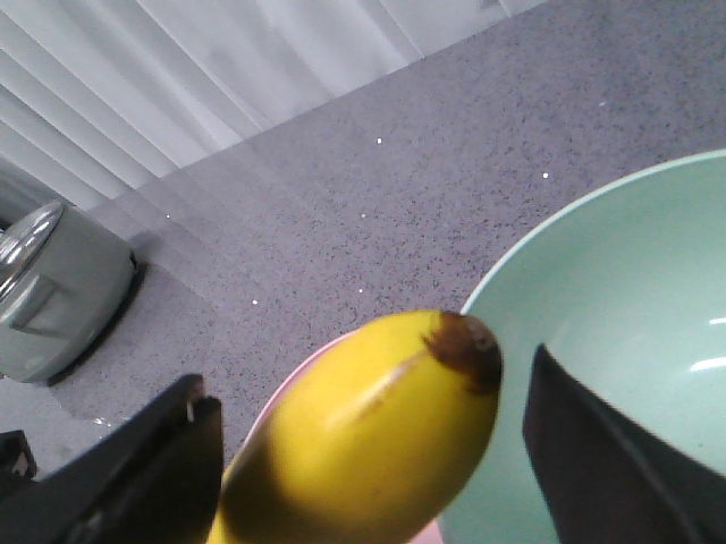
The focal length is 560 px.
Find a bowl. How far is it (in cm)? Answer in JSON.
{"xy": [614, 283], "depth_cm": 26.5}
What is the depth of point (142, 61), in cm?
84.9
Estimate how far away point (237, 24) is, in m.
0.733
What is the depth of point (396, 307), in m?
0.439
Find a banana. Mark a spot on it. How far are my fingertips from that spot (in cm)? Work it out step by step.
Where the fingertips would meet: pixel (373, 412), depth ≈ 11.7 cm
Banana: pixel (377, 436), depth ≈ 9.5 cm
Forward = object depth - fingertip depth = 9.5 - 11.7 = -2.2 cm
Right of the fingertips ≈ 0.0 cm
Down from the fingertips ≈ -0.2 cm
Distance = sqrt(forward^2 + right^2 + down^2) = sqrt((-2.2)^2 + 0.0^2 + (-0.2)^2) = 2.2 cm
